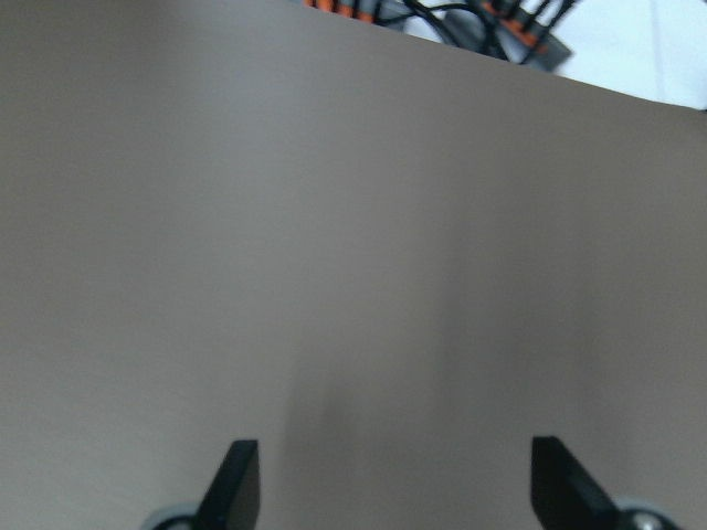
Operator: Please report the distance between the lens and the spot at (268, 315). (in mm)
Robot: 243 mm
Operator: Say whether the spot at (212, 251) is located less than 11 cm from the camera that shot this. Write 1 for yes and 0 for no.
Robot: 0
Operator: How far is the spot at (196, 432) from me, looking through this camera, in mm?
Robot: 216 mm
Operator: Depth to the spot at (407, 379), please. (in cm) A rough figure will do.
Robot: 25 cm
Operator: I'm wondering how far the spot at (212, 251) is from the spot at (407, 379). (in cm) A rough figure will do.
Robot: 11 cm
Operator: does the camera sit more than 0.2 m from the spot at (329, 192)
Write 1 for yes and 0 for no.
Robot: 1
